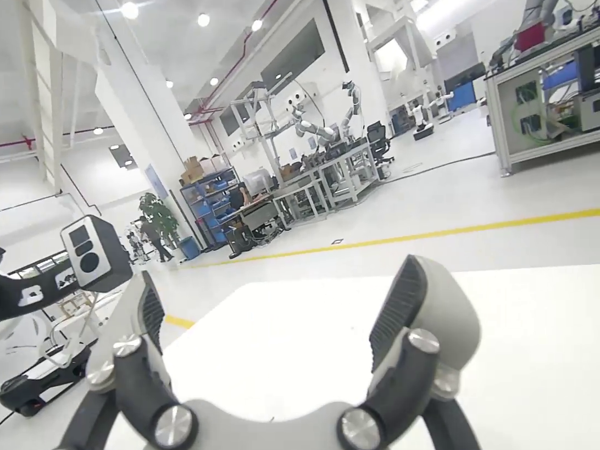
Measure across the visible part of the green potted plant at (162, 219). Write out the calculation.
Actual size ≈ 133.5 cm
Endpoints: (142, 195), (179, 239)
Size in pixels = √((179 − 142)² + (239 − 195)²) = 57 px
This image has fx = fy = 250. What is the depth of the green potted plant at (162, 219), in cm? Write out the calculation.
Depth = focal length × actual size ÷ size in pixels = 250 × 133.5 ÷ 57 = 585.5 cm
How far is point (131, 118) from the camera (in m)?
5.066
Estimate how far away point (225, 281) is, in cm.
336.3
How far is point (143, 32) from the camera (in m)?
5.369
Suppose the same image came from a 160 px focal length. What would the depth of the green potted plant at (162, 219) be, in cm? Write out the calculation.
Depth = focal length × actual size ÷ size in pixels = 160 × 133.5 ÷ 57 = 374.7 cm
